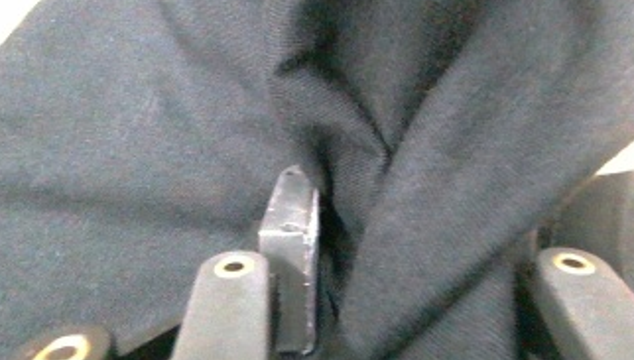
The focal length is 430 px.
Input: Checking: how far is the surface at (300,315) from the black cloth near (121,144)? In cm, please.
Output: 5.9 cm
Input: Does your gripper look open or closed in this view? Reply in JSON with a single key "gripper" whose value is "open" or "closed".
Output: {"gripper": "open"}
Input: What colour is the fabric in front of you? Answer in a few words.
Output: Dark grey or black
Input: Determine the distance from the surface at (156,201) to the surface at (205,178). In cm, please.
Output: 1.2 cm
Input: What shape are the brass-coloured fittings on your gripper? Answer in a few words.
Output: Round, ring-like
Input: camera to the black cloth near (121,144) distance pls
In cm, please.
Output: 10.2 cm
